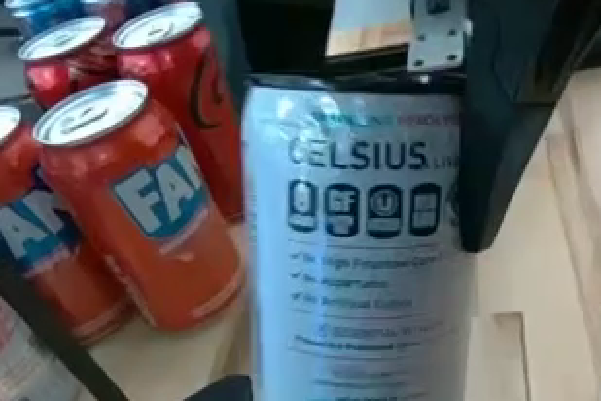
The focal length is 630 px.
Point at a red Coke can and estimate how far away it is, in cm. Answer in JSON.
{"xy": [69, 53], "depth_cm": 35.7}
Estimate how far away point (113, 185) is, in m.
0.28
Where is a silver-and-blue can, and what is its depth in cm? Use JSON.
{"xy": [43, 4], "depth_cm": 40.8}
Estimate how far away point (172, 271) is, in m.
0.31
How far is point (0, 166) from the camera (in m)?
0.29
